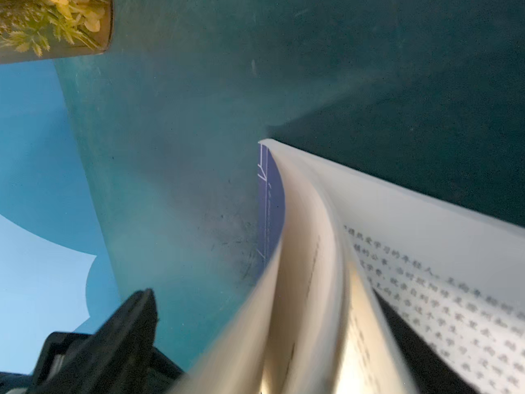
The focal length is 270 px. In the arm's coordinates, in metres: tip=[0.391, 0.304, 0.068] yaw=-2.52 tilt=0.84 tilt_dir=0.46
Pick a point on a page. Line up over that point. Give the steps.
Page: at (500, 293)
Going straight down, the gripper lands at: (344, 244)
Gap right in the image ≈ 0.053 m
Gap up in the image ≈ 0.015 m, after correcting for the viewing angle (in raw pixels, the point is below the landing spot)
Image right, in the arm's axes = (cos(yaw), sin(yaw)) = (cos(-2.52), sin(-2.52)) = (-0.813, -0.582)
Image up, in the arm's axes = (-sin(yaw), cos(yaw)) = (0.582, -0.813)
Move = gap right × image right + gap up × image up = 0.053 × (-0.813, -0.582) + 0.015 × (0.582, -0.813) = (-0.034, -0.043) m
Goal = tip + move = (0.391, 0.304) + (-0.034, -0.043) = (0.357, 0.261) m
Length of the move = √((-0.034)² + (-0.043)²) = 0.055 m
Lined up before moving (within 0.02 m)? 0.055 ≥ 0.02, so no
